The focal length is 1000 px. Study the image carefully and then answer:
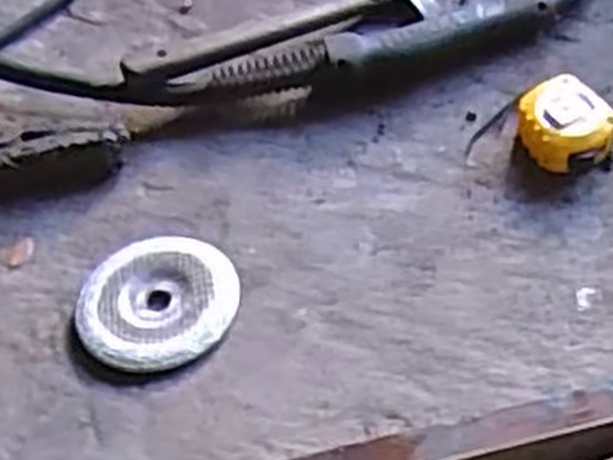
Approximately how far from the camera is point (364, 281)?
631 mm

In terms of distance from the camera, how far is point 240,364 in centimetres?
59.5

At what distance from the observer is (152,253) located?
0.642 m

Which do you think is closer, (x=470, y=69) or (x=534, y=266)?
(x=534, y=266)

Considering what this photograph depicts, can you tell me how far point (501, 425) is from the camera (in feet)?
1.830

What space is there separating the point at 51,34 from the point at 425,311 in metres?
0.388

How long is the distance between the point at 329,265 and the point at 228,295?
0.066 metres

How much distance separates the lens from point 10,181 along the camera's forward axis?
68.0 cm

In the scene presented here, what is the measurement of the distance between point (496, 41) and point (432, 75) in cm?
5.9

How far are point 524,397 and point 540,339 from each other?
42 millimetres

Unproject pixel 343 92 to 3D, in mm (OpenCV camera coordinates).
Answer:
(27, -98, 715)

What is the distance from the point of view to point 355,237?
2.134 feet

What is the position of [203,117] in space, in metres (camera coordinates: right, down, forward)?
(-0.070, -0.079, 0.711)

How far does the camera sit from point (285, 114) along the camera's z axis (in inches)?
28.16

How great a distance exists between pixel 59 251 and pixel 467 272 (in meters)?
0.256

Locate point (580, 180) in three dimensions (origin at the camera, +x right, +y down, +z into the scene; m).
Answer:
(0.185, -0.033, 0.660)

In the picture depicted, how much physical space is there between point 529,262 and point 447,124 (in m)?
0.125

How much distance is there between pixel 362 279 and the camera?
631 millimetres

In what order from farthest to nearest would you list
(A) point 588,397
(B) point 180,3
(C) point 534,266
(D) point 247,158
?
(B) point 180,3 > (D) point 247,158 > (C) point 534,266 > (A) point 588,397

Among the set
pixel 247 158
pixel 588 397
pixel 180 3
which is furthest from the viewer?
pixel 180 3

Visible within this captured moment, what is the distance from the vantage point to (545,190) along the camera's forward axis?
662mm

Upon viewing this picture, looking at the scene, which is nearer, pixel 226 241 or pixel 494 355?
pixel 494 355

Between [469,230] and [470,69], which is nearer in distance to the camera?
[469,230]
